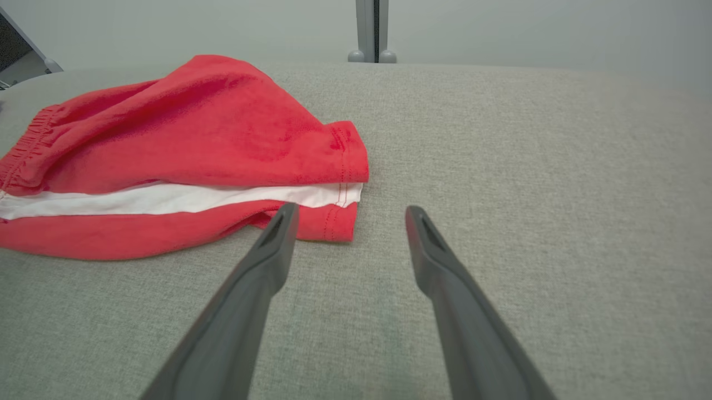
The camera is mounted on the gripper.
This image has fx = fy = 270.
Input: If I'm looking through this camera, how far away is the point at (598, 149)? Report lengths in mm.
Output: 219
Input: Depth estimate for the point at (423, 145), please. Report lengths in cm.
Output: 22.9
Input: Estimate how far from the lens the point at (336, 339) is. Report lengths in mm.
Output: 148
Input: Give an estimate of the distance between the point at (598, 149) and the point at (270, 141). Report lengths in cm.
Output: 26.6
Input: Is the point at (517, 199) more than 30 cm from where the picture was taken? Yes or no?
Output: No
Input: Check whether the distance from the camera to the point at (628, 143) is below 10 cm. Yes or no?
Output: No
